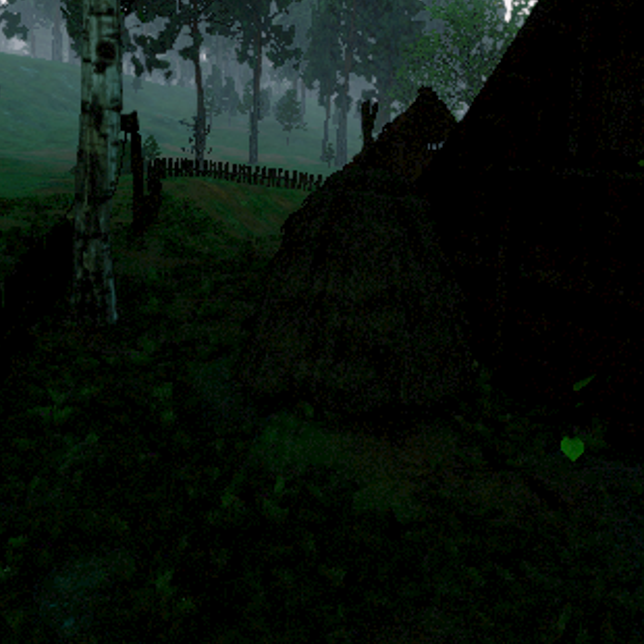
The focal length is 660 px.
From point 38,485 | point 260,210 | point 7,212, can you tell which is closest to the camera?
point 38,485

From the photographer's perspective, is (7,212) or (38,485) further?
(7,212)

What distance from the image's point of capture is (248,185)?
46353mm

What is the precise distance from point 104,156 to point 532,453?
813 centimetres

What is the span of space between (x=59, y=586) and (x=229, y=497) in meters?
1.61

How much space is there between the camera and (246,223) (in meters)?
41.2

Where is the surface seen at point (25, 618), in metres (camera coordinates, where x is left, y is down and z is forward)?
(2.26, 2.28, 6.10)

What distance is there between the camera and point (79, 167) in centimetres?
1141

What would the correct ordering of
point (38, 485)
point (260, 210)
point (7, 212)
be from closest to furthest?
point (38, 485) → point (7, 212) → point (260, 210)

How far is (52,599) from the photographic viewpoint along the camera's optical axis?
20.7ft

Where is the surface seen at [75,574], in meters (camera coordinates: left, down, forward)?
(2.06, 2.15, 6.61)

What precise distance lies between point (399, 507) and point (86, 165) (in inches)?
302

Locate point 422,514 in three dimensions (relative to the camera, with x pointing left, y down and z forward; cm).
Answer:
(-107, 193, 699)

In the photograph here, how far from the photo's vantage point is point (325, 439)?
8040mm

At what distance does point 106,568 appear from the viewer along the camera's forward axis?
6684 millimetres

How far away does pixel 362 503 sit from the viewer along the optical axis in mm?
7281

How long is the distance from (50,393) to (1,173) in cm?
5052

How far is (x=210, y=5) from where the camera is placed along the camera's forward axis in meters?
76.5

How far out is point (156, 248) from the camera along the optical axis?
20.1 meters

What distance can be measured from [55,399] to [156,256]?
10.9 m

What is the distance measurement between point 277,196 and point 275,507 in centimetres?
4130
